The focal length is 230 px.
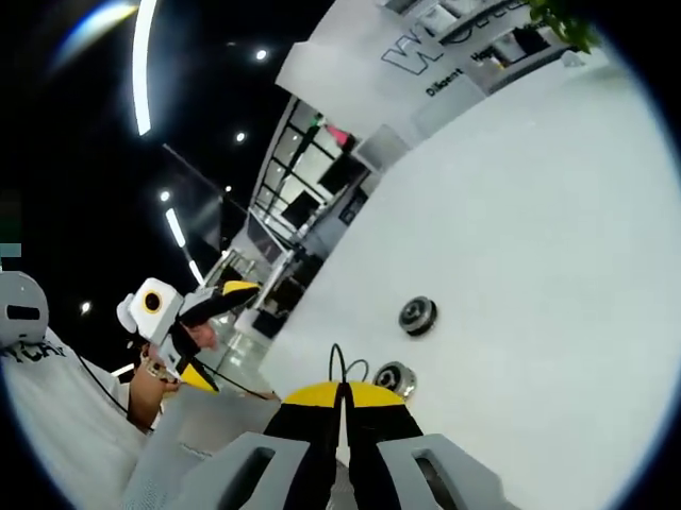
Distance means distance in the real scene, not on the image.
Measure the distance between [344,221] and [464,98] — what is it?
5.629 feet

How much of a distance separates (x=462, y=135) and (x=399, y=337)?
0.65 meters

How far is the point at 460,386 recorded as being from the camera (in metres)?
0.14

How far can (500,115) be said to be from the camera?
382mm

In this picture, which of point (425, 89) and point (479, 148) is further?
point (425, 89)

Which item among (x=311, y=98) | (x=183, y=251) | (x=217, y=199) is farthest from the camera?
(x=183, y=251)

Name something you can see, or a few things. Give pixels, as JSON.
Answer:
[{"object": "held ring", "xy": [337, 360]}]

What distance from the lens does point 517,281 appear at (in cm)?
15.7

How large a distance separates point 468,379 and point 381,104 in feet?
8.71

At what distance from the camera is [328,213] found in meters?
2.36

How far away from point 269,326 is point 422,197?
4045 millimetres

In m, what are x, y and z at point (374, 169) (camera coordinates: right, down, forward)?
(0.272, -0.907, 1.822)

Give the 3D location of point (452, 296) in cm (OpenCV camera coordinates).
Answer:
(11.6, 2.6, 21.7)

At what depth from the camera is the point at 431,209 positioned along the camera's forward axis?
394mm

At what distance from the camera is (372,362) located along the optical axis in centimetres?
25.0

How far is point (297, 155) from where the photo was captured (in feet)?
12.27

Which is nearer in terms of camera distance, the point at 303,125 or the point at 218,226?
the point at 218,226

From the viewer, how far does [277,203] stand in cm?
496.4
